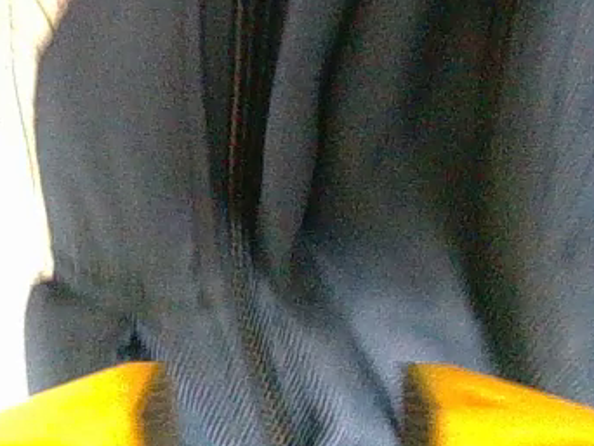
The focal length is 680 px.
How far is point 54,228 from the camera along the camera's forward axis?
0.153m

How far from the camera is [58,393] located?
8.2 cm

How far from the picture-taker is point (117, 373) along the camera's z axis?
0.288 ft

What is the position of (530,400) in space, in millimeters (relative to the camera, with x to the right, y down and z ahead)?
(27, 20, 81)

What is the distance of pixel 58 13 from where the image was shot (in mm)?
140

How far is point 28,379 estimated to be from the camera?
0.535 ft

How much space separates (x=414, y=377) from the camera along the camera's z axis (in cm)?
9.1

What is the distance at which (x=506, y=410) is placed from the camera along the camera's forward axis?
7.8 cm

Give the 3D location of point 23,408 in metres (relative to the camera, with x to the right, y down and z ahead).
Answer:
(-0.031, 0.021, 0.078)

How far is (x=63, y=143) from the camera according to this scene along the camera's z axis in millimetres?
142

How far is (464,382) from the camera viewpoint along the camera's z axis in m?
0.086
